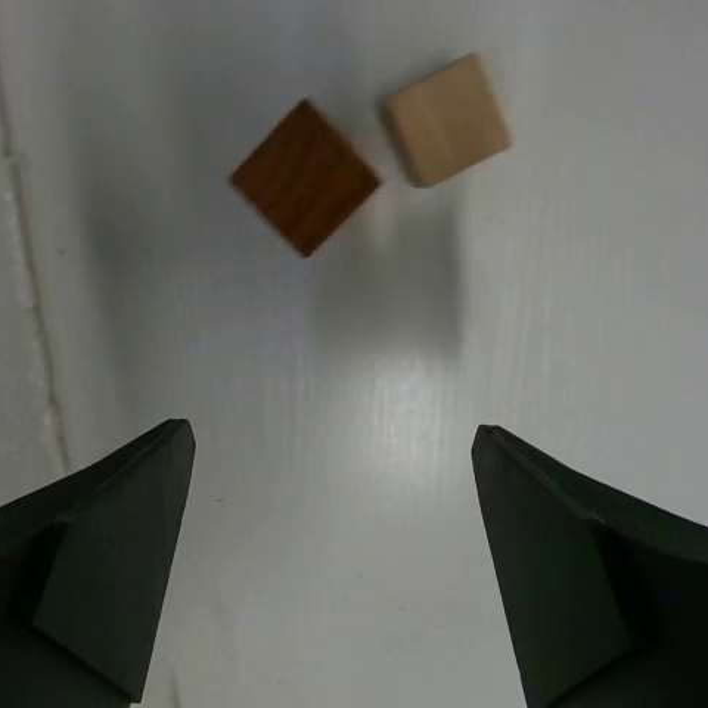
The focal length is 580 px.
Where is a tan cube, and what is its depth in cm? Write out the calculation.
Pixel: (447, 124)
Opposite edges: (398, 146), (493, 99)
Apparent size = √((493 − 398)² + (146 − 99)²) = 106 px
True size ≈ 3.1 cm
Depth = focal length × true size ÷ apparent size = 580 × 3.1 ÷ 106 = 17.0 cm
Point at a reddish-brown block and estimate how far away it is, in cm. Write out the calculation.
Pixel: (306, 180)
Opposite edges: (265, 138), (346, 219)
Apparent size = √((346 − 265)² + (219 − 138)²) = 115 px
True size ≈ 2.9 cm
Depth = focal length × true size ÷ apparent size = 580 × 2.9 ÷ 115 = 14.6 cm
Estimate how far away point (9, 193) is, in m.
0.205
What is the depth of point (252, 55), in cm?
19.4
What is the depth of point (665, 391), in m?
0.227
